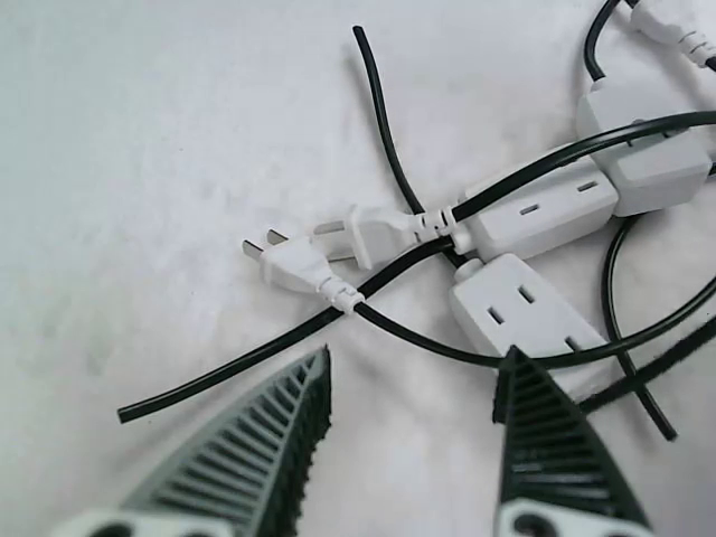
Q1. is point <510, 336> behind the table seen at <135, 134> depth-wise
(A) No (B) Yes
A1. A

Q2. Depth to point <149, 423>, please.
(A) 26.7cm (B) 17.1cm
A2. B

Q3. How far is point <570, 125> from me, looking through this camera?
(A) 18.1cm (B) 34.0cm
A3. A

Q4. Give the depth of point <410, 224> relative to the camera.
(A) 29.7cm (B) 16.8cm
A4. B

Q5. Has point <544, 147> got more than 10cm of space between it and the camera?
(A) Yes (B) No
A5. A

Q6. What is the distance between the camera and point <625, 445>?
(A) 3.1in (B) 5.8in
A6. B

